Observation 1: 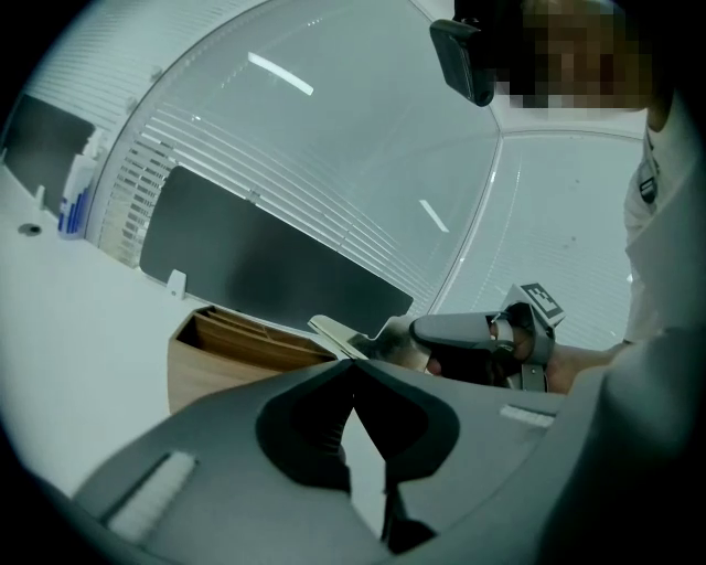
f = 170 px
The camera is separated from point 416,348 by 16.5 centimeters.
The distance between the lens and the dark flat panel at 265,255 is 38.4 centimeters.
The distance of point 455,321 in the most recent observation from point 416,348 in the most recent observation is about 4.9 centimeters.
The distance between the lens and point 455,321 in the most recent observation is 15.0 centimeters.
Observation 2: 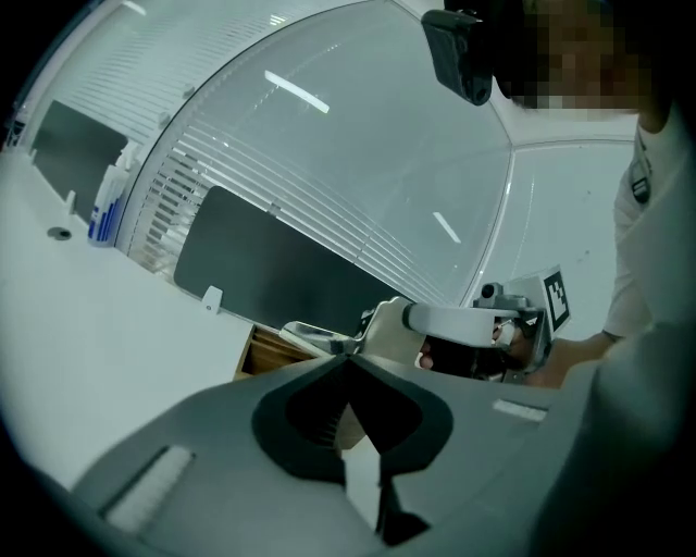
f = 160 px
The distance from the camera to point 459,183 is 77.4 centimeters.
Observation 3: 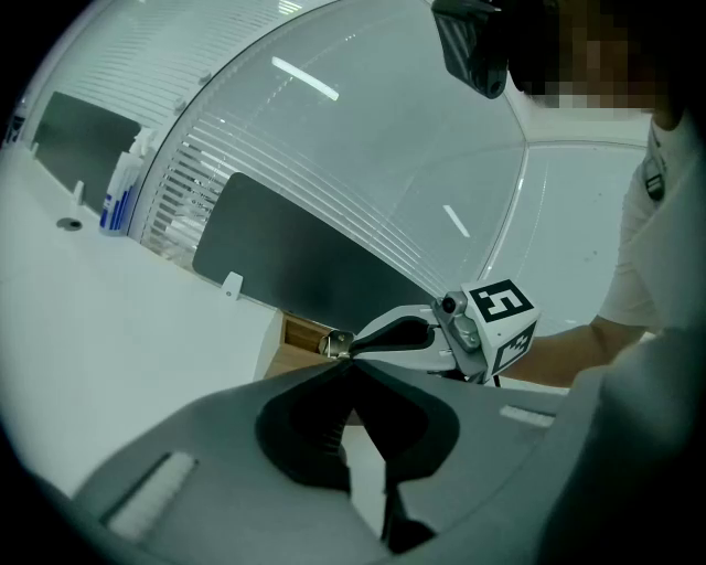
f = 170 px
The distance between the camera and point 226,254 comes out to 33.2 centimeters.
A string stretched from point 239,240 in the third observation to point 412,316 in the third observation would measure 39.3 centimeters.
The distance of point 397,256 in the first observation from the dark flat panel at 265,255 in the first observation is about 54.9 centimeters.
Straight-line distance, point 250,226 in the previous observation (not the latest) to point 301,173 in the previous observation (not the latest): 21.2 centimeters.
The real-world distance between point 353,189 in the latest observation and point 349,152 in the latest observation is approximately 11.8 centimeters.
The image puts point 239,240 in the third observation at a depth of 34.0 centimeters.
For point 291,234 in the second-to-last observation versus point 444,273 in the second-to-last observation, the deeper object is point 444,273 in the second-to-last observation.
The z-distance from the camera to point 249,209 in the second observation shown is 34.5 centimeters.
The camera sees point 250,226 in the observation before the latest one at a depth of 35.3 centimeters.
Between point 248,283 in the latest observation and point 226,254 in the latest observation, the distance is 8.7 centimeters.
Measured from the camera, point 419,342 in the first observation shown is 16.0 centimeters away.
